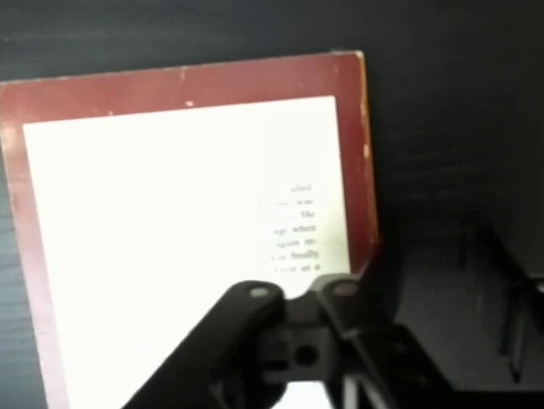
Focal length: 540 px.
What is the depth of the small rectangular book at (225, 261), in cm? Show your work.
Actual span ≈ 11.6 cm
Edges: (24, 279), (375, 248)
Span in pixels = sqrt((375 - 24)^2 + (279 - 248)^2) = 352 px
Depth = focal length * actual span / span in pixels = 540 * 11.6 / 352 = 17.8 cm
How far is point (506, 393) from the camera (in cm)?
9.6
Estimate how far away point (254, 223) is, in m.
0.17
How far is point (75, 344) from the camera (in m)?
0.18
